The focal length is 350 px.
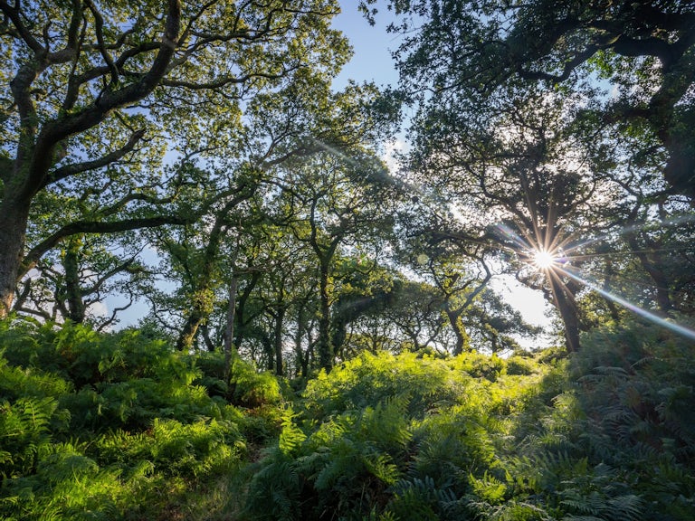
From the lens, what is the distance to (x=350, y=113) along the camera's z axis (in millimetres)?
15250

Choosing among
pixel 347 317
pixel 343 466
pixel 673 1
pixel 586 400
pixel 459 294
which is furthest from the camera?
pixel 347 317

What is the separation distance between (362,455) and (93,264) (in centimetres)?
2476

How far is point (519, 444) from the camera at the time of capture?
161 inches

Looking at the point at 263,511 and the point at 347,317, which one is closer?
the point at 263,511

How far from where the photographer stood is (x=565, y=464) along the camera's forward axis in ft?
10.6

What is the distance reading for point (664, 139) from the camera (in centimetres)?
1016

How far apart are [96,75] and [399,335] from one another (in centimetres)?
3170

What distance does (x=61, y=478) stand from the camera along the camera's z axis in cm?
386

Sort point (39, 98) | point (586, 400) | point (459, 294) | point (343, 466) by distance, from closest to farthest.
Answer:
point (343, 466)
point (586, 400)
point (39, 98)
point (459, 294)

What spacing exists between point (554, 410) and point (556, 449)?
1.84 m

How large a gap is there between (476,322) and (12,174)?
113ft

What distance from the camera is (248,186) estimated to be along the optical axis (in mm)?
14062

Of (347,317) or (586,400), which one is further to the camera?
(347,317)

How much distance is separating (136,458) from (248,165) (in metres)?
11.6

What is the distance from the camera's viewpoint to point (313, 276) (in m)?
23.0

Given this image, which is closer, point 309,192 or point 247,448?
point 247,448

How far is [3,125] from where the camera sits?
36.1ft

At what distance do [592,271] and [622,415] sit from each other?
14.3 m

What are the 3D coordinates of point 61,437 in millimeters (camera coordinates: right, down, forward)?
(-4196, 2600, 5098)

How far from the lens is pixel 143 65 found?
1307 centimetres

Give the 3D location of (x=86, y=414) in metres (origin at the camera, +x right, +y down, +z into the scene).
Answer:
(-4.26, 2.52, 5.66)

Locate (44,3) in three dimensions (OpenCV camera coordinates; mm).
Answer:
(-9714, -8262, 11133)
